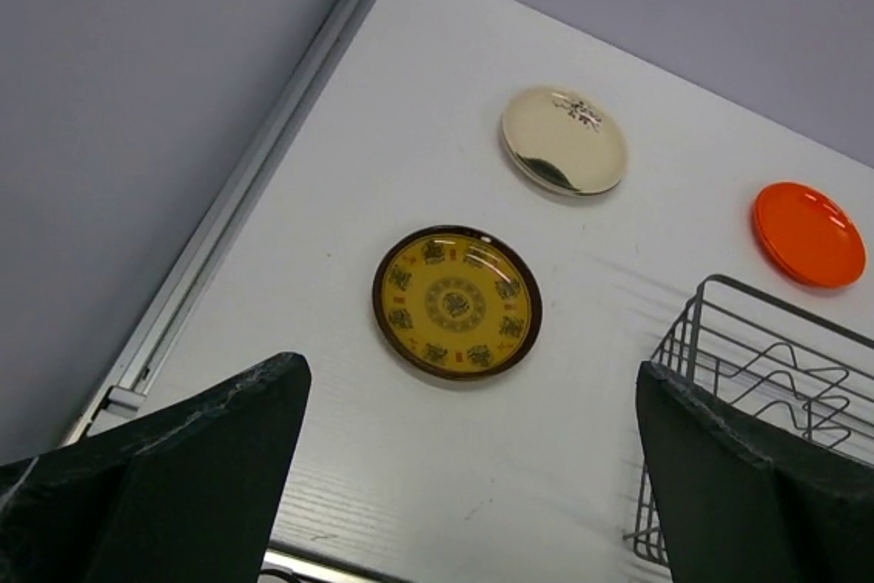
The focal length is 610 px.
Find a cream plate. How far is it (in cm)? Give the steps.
Pixel: (563, 139)
Endpoints: (504, 111), (624, 171)
Size in the image = sqrt((624 - 504)^2 + (171 - 111)^2) = 134 px
Actual size ≈ 15.0 cm
Depth = focal length * actual size / size in the image = 610 * 15.0 / 134 = 68.3 cm
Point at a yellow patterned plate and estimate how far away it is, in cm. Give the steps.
Pixel: (457, 298)
Endpoints: (380, 265), (533, 341)
Size in the image = sqrt((533 - 380)^2 + (341 - 265)^2) = 171 px
Actual size ≈ 15.1 cm
Depth = focal length * actual size / size in the image = 610 * 15.1 / 171 = 53.9 cm
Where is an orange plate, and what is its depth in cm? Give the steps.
Pixel: (803, 229)
Endpoints: (762, 190), (854, 281)
Size in the image = sqrt((854 - 762)^2 + (281 - 190)^2) = 129 px
Actual size ≈ 15.3 cm
Depth = focal length * actual size / size in the image = 610 * 15.3 / 129 = 72.3 cm
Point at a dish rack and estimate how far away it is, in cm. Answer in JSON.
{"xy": [765, 355], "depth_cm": 64.0}
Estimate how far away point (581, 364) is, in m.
0.566
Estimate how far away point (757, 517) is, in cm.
8.0
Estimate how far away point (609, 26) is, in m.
0.799
